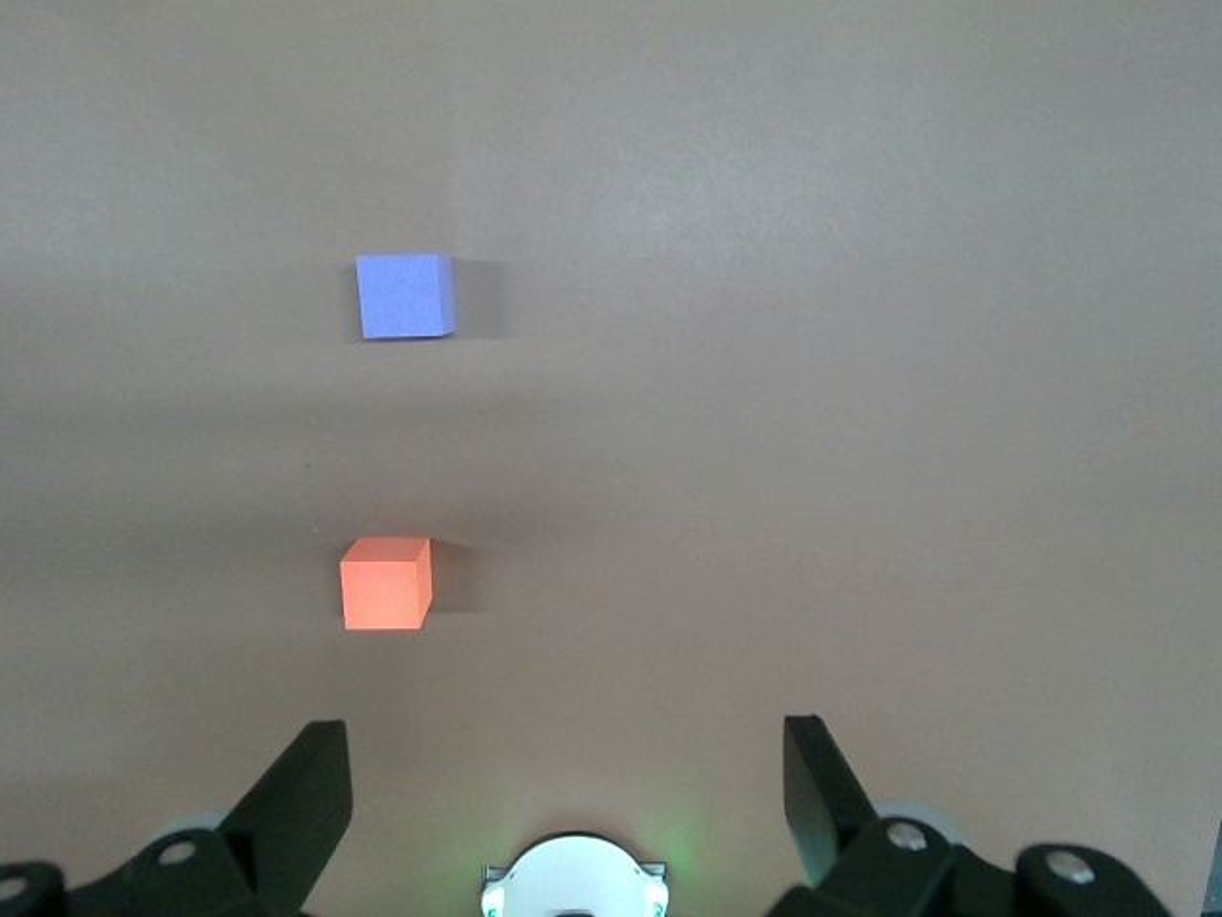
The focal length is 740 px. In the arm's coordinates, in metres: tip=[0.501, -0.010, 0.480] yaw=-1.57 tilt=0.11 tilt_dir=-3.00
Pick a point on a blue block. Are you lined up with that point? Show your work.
Blue block: pixel (405, 287)
Where the gripper would land: (588, 405)
Offset right in the picture ~ -0.133 m
Offset up in the picture ~ 0.099 m
Picture right, in the arm's axes = (cos(yaw), sin(yaw)) = (cos(-1.57), sin(-1.57)) = (0.001, -1.000)
Picture up, in the arm's axes = (-sin(yaw), cos(yaw)) = (1.000, 0.001)
Move = offset right * picture right + offset up * picture up = -0.133 * (0.001, -1.000) + 0.099 * (1.000, 0.001) = (0.099, 0.133) m
New position = tip + move = (0.501, -0.010) + (0.099, 0.133) = (0.600, 0.123) m
Length of the move = sqrt(0.099**2 + 0.133**2) = 0.166 m
Lined up (within 0.02 m)? 0.166 >= 0.02, so no
